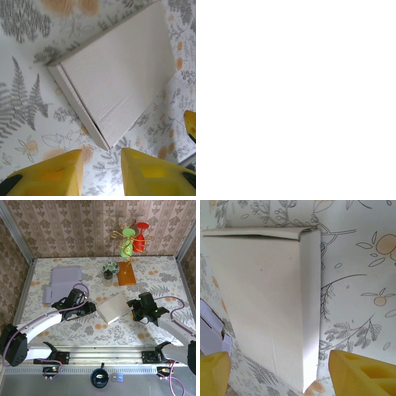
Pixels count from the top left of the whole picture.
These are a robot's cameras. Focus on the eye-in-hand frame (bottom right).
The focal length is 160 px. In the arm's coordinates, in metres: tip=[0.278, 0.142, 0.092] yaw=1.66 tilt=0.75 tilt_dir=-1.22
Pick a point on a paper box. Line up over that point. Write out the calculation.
Paper box: at (264, 306)
Going straight down, the gripper lands at: (338, 297)
Gap right in the image ≈ -0.061 m
Gap up in the image ≈ -0.021 m
Image right, in the arm's axes = (cos(yaw), sin(yaw)) = (cos(1.66), sin(1.66)) = (-0.089, 0.996)
Image up, in the arm's axes = (-sin(yaw), cos(yaw)) = (-0.996, -0.089)
Move = gap right × image right + gap up × image up = -0.061 × (-0.089, 0.996) + (-0.021) × (-0.996, -0.089) = (0.026, -0.059) m
New position = tip + move = (0.278, 0.142) + (0.026, -0.059) = (0.304, 0.083) m
Length of the move = √(0.026² + (-0.059)²) = 0.064 m
Lined up already (within 0.02 m)? 0.064 ≥ 0.02, so no
